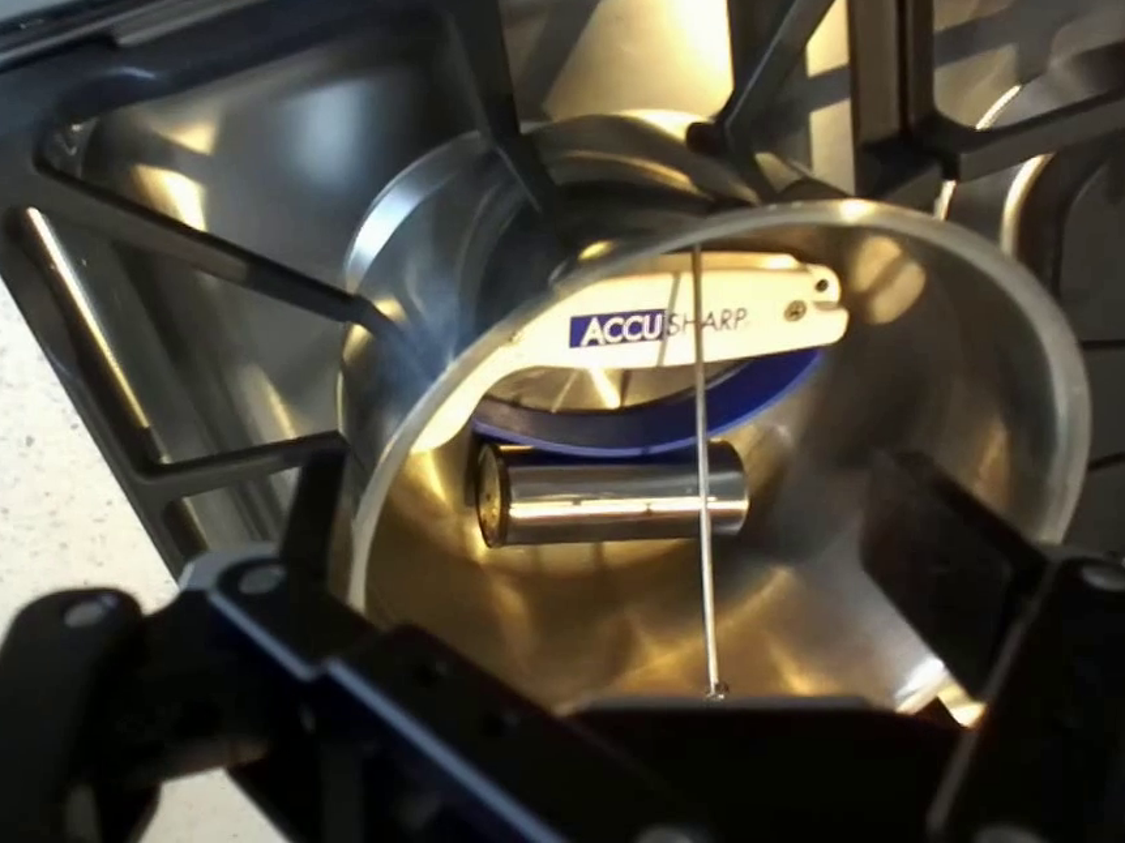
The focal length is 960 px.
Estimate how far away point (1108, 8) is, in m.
0.347
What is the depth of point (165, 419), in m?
0.335
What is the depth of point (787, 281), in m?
0.277
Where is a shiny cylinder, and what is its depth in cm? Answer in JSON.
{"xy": [551, 499], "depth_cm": 28.9}
